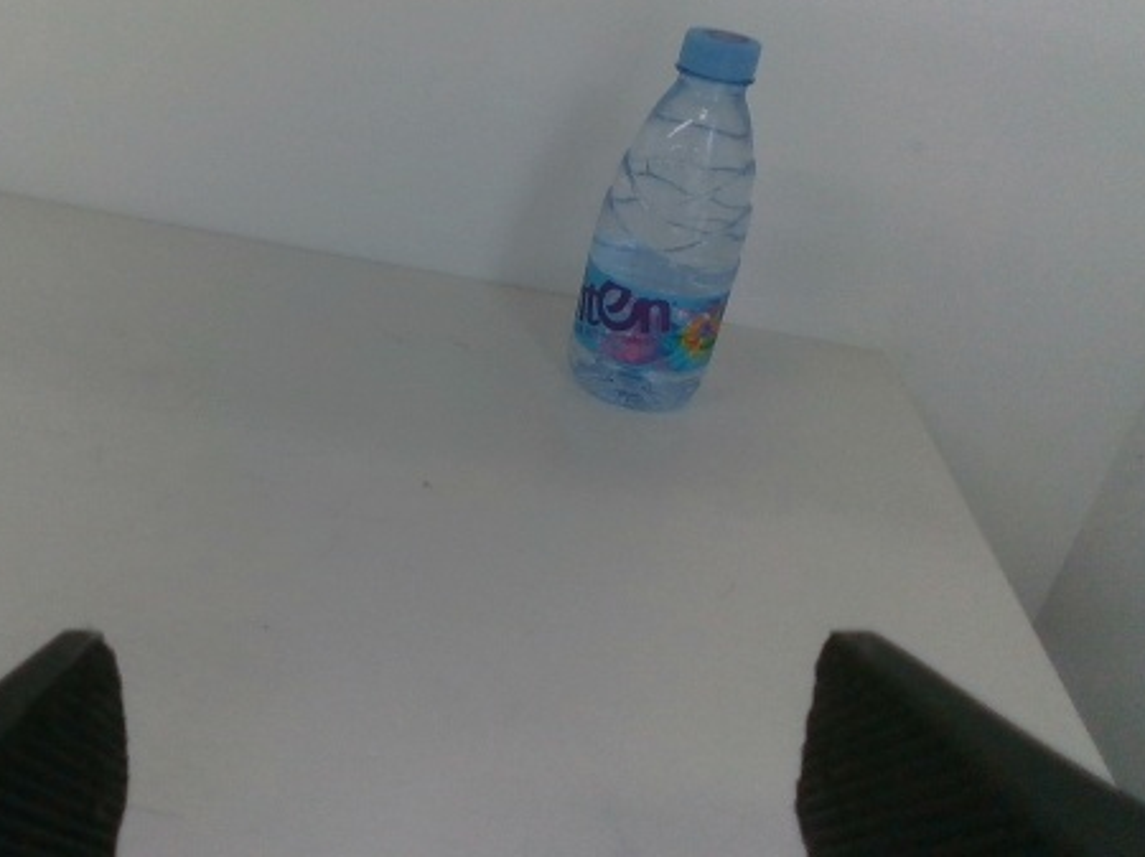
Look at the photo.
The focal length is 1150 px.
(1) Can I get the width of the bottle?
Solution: Edge to edge, the bottle spans 6.2 cm.
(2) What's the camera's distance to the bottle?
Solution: The camera is separated from the bottle by 49.8 cm.
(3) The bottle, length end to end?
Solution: The longest visible dimension of the bottle is 16.9 cm.
